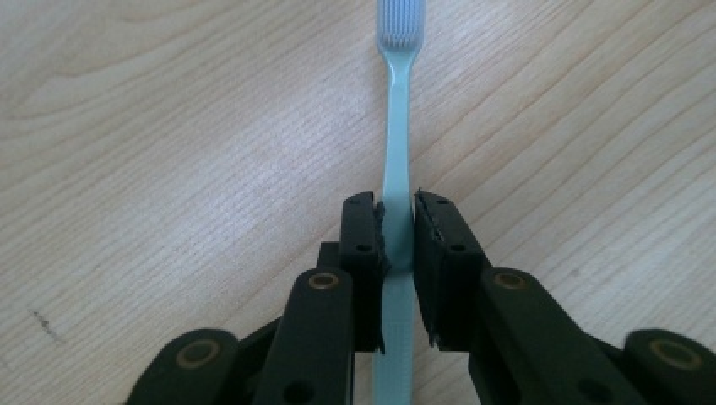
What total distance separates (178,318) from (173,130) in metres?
0.07

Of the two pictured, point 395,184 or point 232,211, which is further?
point 232,211

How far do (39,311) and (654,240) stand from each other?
0.717 feet

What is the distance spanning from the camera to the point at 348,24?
0.12 metres

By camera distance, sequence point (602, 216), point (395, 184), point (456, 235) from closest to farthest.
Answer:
1. point (456, 235)
2. point (395, 184)
3. point (602, 216)

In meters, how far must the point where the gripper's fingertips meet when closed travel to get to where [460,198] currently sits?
0.03

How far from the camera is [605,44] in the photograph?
0.12m

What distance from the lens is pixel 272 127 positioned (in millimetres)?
126

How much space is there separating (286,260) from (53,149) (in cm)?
9.1

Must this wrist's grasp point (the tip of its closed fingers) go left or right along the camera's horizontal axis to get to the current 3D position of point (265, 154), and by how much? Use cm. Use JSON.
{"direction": "left", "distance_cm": 4.2}

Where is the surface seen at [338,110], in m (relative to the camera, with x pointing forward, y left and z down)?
(0.125, 0.006, -0.031)

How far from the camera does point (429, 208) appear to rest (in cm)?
9.2

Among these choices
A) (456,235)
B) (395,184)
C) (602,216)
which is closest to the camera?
(456,235)

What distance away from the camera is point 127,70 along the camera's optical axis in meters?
0.13

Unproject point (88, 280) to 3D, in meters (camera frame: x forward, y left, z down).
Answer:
(0.130, 0.096, 0.028)

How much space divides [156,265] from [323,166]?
0.07 metres

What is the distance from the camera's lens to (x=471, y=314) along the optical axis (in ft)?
0.26

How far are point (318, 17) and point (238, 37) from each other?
0.092ft

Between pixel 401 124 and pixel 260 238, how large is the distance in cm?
6.2

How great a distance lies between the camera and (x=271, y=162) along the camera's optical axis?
4.98 inches

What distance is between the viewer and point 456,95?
0.12 meters

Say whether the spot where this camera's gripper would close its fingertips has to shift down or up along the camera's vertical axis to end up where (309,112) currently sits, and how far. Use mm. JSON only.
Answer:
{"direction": "up", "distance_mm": 37}

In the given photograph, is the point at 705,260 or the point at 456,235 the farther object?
the point at 705,260

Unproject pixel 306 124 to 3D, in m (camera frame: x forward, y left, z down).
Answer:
(0.126, 0.017, -0.027)

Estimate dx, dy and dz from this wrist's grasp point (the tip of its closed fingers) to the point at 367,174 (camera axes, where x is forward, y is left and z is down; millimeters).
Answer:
(11, 7, -16)

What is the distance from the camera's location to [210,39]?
12.5 cm
